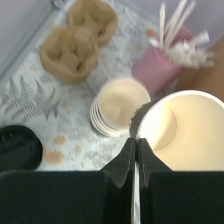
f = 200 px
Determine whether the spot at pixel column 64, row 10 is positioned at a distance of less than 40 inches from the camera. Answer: yes
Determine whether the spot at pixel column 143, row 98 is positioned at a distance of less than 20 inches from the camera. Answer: yes
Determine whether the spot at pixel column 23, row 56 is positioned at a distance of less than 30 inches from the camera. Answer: yes
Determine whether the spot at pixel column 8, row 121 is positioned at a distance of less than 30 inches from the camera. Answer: yes
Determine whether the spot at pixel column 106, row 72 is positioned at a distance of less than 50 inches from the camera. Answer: yes
